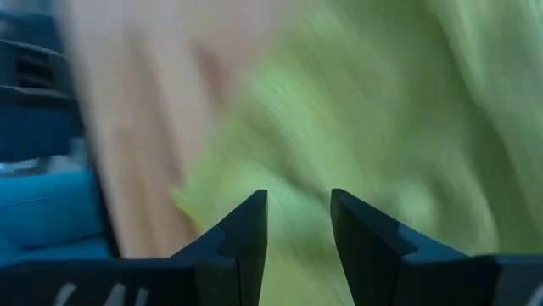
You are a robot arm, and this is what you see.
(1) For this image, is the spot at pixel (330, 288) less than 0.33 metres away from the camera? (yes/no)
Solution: yes
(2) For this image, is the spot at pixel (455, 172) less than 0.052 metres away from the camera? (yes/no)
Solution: no
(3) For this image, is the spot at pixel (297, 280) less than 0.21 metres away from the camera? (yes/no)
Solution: yes
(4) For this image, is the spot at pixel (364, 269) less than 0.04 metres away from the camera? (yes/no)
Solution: no
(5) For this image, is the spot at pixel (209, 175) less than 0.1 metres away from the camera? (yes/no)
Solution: no
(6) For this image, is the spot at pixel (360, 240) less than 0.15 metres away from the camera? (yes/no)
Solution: yes
